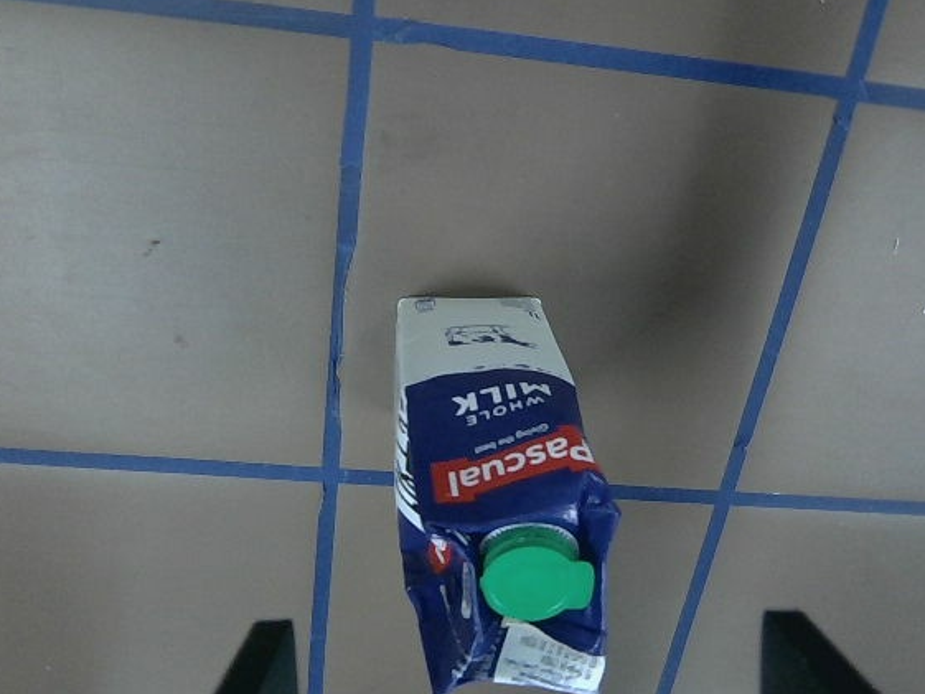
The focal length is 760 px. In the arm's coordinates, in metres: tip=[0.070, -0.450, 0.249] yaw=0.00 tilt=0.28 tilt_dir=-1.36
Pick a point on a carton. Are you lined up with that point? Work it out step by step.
Carton: pixel (500, 487)
Where the gripper would land: (474, 364)
Error right in the image ~ 0.003 m
Error up in the image ~ -0.017 m
Image right, in the arm's axes = (cos(yaw), sin(yaw)) = (cos(0.00), sin(0.00)) = (1.000, 0.000)
Image up, in the arm's axes = (-sin(yaw), cos(yaw)) = (0.000, 1.000)
Move = error right * image right + error up * image up = 0.003 * (1.000, 0.000) + (-0.017) * (0.000, 1.000) = (0.003, -0.017) m
Goal = tip + move = (0.070, -0.450) + (0.003, -0.017) = (0.073, -0.467) m
Length of the move = sqrt(0.003**2 + (-0.017)**2) = 0.017 m
Lined up (within 0.02 m)? 0.017 < 0.02, so yes
